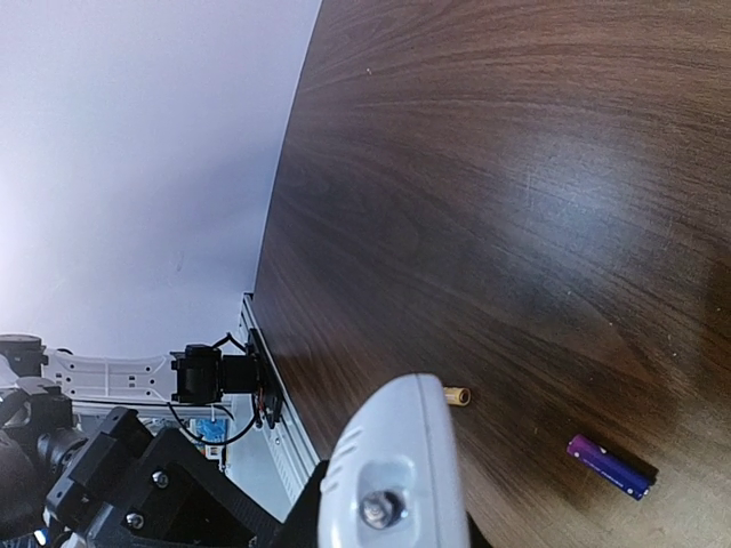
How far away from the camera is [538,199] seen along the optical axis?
7.34 inches

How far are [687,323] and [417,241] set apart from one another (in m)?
0.189

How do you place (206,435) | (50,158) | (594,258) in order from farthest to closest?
(206,435)
(50,158)
(594,258)

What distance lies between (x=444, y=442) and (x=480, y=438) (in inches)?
6.27

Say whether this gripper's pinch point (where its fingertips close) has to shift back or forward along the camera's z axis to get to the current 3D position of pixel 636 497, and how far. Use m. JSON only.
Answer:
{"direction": "forward", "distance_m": 0.020}

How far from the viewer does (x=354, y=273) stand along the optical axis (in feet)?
1.162

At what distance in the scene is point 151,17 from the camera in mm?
484

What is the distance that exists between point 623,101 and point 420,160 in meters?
0.159

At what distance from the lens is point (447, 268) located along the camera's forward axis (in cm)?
24.6

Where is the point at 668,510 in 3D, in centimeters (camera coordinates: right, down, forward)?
(12.2, 9.8, 10.4)

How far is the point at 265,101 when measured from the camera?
2.051 ft

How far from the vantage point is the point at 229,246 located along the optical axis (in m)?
0.698

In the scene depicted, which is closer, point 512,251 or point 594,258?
point 594,258

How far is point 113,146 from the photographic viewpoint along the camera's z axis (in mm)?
538

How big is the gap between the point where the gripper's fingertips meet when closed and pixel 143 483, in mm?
99

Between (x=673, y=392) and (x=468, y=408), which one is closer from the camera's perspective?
(x=673, y=392)

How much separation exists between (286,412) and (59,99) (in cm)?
63.4

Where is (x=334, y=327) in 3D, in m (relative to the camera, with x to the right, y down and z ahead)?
(-0.037, 0.055, 0.384)

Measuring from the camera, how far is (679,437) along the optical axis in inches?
4.31

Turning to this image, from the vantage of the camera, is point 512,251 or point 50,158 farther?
point 50,158

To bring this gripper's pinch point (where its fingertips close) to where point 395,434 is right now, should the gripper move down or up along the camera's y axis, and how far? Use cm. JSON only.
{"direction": "up", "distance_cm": 2.3}

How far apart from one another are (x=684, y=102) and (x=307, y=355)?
0.421 metres

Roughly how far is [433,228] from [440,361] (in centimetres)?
8.9

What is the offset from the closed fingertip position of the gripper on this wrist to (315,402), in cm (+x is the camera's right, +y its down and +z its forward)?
(-6.2, 9.0, 31.7)

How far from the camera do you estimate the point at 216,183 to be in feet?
2.114

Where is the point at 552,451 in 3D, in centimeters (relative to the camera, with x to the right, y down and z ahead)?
(8.9, 8.8, 16.2)

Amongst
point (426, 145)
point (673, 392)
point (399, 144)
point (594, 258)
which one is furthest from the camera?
point (399, 144)
